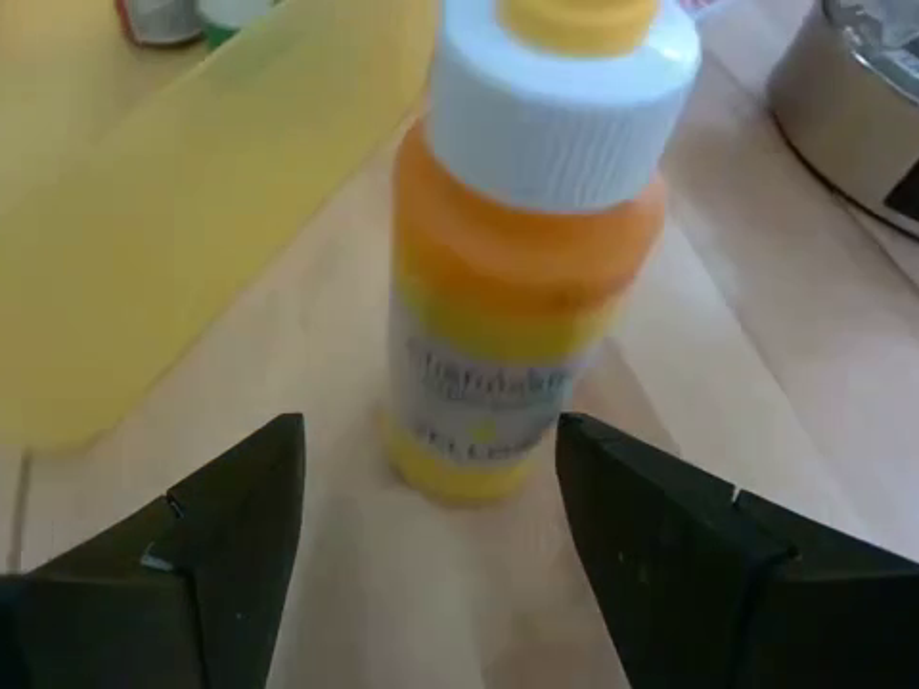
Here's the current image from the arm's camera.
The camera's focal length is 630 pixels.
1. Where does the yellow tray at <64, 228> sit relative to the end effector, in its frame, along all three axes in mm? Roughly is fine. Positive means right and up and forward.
-64, +37, +9
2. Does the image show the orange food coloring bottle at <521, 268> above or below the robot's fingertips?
above
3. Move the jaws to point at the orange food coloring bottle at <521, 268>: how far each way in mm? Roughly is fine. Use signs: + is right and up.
+5, +38
